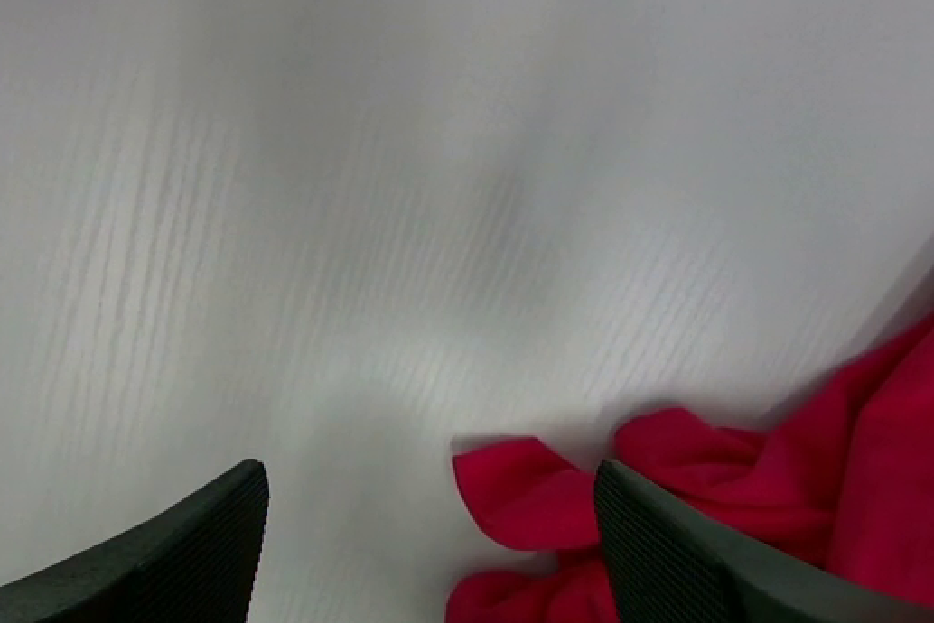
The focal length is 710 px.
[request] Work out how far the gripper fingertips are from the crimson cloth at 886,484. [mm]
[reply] approx. 176 mm
